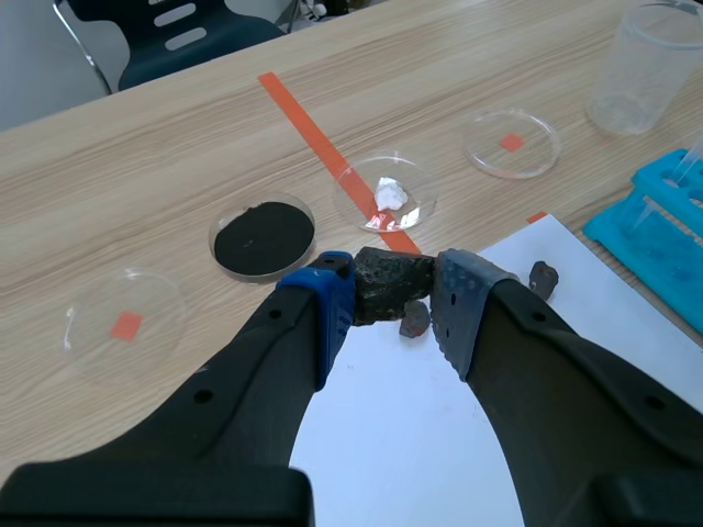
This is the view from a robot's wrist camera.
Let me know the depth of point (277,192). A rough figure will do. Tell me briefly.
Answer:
39 centimetres, roughly.
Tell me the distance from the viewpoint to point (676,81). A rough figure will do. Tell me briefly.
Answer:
Its depth is about 36 centimetres.
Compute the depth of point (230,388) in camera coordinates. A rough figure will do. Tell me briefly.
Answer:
Close to 8 centimetres.
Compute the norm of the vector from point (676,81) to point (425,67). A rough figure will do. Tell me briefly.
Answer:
Best guess: 24 centimetres.
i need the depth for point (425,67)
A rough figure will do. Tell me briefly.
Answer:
It's 48 centimetres away.
